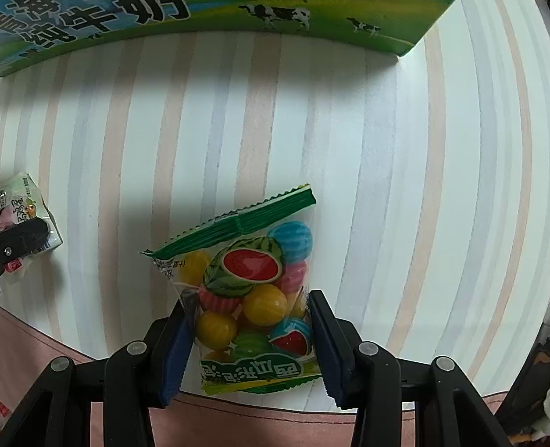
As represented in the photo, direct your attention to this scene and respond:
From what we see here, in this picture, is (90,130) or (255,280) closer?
(255,280)

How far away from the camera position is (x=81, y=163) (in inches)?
5.72

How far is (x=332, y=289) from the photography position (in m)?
0.150

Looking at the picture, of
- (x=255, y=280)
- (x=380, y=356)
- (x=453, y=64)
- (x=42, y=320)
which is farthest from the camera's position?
(x=42, y=320)

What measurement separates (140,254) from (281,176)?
3.83 inches

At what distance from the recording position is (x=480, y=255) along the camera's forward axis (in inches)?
5.65

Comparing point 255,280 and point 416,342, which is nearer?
point 255,280

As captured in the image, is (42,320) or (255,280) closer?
(255,280)

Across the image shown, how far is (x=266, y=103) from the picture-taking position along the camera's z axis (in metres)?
0.137

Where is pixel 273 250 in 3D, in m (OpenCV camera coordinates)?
(-0.001, 0.009, 0.093)

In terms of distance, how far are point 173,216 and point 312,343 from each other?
0.102 meters

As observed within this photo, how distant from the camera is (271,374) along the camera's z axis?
0.314 feet

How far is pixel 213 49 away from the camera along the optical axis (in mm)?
133

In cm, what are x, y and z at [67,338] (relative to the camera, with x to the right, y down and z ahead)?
(-17.7, 10.1, 16.7)

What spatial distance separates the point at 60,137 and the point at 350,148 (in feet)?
0.643

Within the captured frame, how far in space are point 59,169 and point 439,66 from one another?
26.8 centimetres

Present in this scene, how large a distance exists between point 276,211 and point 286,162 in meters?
0.055

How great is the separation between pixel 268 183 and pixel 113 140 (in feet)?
0.335

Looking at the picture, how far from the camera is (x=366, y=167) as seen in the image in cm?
14.0

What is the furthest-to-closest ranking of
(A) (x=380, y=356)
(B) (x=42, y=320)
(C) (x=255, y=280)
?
(B) (x=42, y=320), (C) (x=255, y=280), (A) (x=380, y=356)

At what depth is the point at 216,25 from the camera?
12.2 centimetres

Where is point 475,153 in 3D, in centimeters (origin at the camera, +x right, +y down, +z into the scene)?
(13.0, -4.4, 13.4)

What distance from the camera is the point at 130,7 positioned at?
9.2cm
